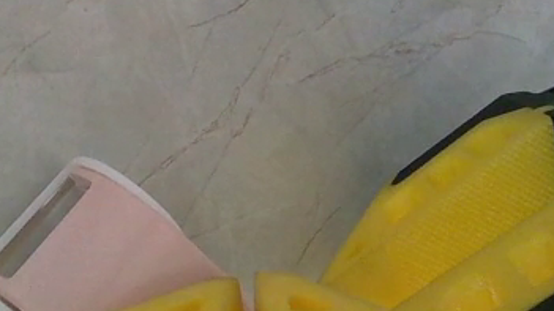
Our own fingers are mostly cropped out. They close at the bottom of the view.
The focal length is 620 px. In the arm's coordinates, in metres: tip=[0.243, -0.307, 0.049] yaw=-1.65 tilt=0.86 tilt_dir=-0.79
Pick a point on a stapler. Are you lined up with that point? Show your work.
Stapler: pixel (97, 251)
Where the gripper would land, going straight down: (129, 273)
Gap right in the picture ≈ -0.020 m
Gap up in the picture ≈ 0.008 m
Picture right, in the arm's axes = (cos(yaw), sin(yaw)) = (cos(-1.65), sin(-1.65)) = (-0.079, -0.997)
Picture up, in the arm's axes = (-sin(yaw), cos(yaw)) = (0.997, -0.079)
Move = gap right · picture right + gap up · picture up = -0.020 · (-0.079, -0.997) + 0.008 · (0.997, -0.079) = (0.010, 0.019) m
New position = tip + move = (0.243, -0.307) + (0.010, 0.019) = (0.253, -0.288) m
Distance to move = √(0.010² + 0.019²) = 0.021 m
Lined up (within 0.02 m)? 0.021 ≥ 0.02, so no
